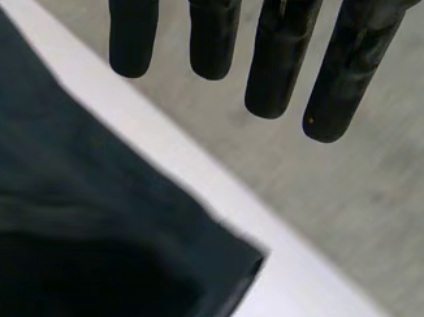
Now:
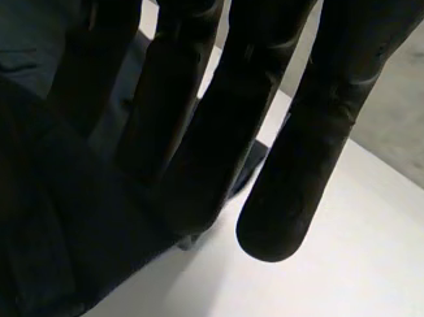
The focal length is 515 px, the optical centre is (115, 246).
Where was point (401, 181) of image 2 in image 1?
[355, 296]
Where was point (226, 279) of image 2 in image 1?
out of view
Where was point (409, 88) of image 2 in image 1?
[369, 221]
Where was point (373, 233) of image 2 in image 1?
out of view
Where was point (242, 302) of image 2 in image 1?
out of view
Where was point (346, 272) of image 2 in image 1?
out of view
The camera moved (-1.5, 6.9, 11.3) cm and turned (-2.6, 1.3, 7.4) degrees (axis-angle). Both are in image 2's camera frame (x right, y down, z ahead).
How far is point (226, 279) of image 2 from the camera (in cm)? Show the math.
Match in image 1: out of view, so can't triangulate
Estimated depth ≈ 29.5 cm
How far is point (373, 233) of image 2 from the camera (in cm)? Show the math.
Match in image 1: out of view, so can't triangulate
Estimated depth ≈ 42.9 cm
